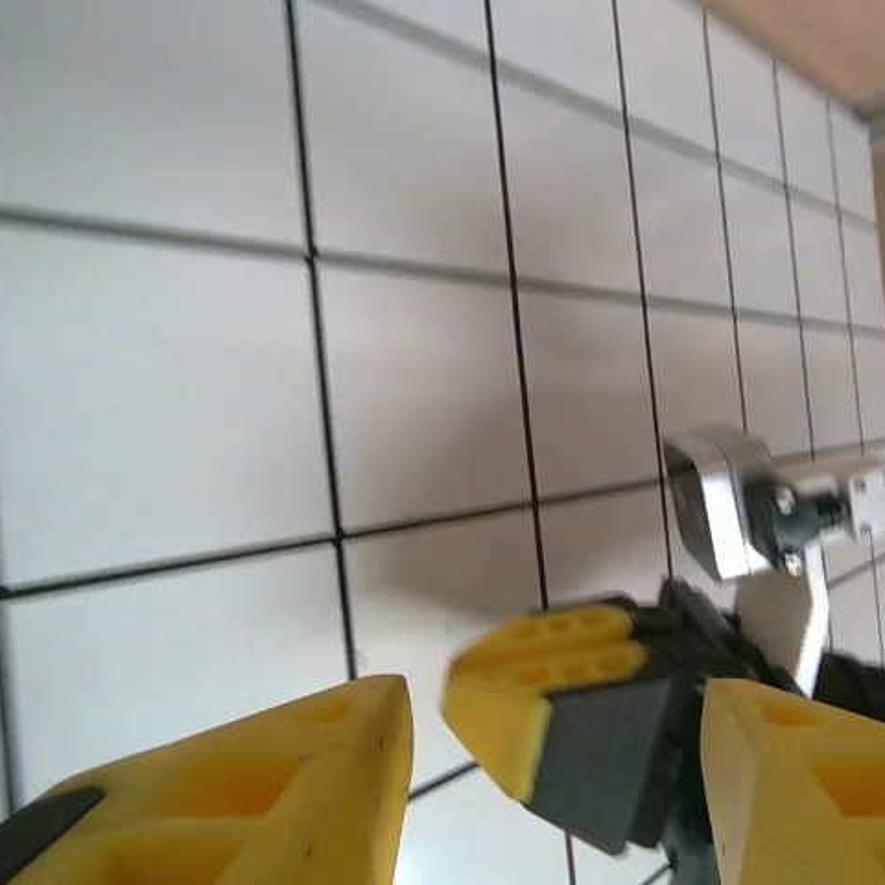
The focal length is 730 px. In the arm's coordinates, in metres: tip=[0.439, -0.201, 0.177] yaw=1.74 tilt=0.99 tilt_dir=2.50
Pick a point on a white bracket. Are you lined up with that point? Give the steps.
White bracket: pixel (743, 519)
Where the gripper would land, going straight down: (118, 629)
Offset right in the image ≈ 0.122 m
Offset up in the image ≈ 0.031 m
Image right, in the arm's axes = (cos(yaw), sin(yaw)) = (cos(1.74), sin(1.74)) = (-0.168, 0.986)
Image up, in the arm's axes = (-sin(yaw), cos(yaw)) = (-0.986, -0.168)
Move = offset right · image right + offset up · image up = 0.122 · (-0.168, 0.986) + 0.031 · (-0.986, -0.168) = (-0.051, 0.115) m
Goal = tip + move = (0.439, -0.201) + (-0.051, 0.115) = (0.388, -0.086) m
Distance to move = √((-0.051)² + 0.115²) = 0.126 m
Lined up (within 0.02 m)? 0.126 ≥ 0.02, so no
